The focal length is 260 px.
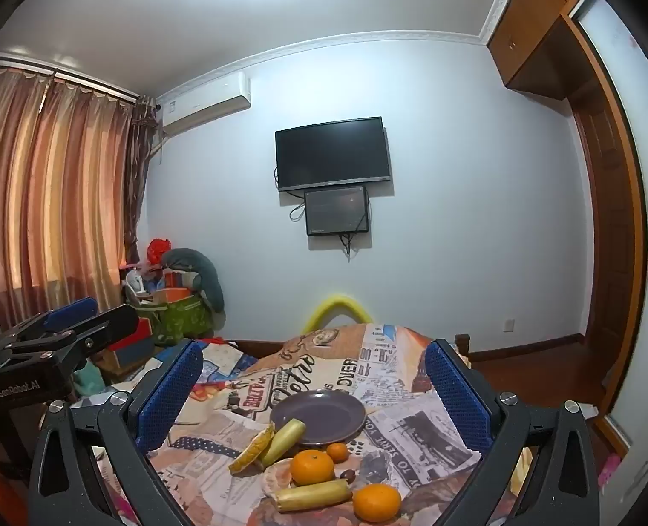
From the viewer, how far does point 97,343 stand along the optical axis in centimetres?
9.3

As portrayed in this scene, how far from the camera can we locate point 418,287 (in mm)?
1648

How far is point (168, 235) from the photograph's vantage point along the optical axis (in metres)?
1.983

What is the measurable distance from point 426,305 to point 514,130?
4.823ft

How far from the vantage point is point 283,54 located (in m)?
1.626

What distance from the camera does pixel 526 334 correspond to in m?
1.518

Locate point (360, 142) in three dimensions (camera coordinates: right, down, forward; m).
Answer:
(0.235, -0.767, 1.548)

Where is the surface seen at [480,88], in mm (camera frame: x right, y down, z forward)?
(1178, -1302, 1379)

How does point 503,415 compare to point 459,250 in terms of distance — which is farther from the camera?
point 459,250

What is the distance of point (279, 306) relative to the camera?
1.840 meters

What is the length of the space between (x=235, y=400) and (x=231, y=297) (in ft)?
4.818

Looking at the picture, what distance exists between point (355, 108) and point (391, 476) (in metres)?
1.908

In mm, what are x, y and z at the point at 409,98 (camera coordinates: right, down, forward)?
(605, -1148, 1508)

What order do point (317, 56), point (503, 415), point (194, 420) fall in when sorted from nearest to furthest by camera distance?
point (503, 415), point (194, 420), point (317, 56)

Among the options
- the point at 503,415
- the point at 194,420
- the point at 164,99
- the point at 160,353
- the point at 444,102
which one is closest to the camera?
the point at 503,415

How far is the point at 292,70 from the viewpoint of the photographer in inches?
64.39

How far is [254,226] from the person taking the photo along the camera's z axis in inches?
71.65

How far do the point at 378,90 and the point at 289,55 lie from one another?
80.1cm

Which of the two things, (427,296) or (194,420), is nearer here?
(194,420)

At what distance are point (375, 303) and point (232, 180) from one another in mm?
1353

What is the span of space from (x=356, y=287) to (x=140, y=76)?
2.543m

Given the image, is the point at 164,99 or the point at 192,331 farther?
the point at 164,99

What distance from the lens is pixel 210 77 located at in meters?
1.743
